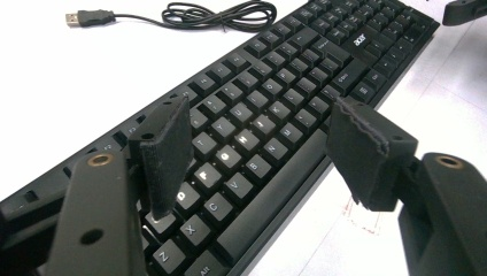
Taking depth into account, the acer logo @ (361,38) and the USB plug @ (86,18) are 0.28 metres apart.
